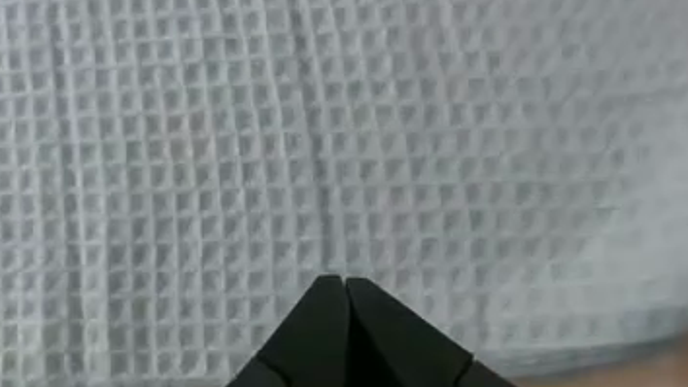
the point at (144, 113) depth estimate (inches): 8
line length the point at (175, 352) to the point at (144, 113) (inches): 3
the point at (251, 177) observed depth (inches): 7
the point at (103, 271) distance from viewpoint (inches): 7
viewer distance to the point at (138, 37) (inches): 8
depth at the point at (175, 352) (inches): 7
the point at (199, 236) z-depth (inches): 7
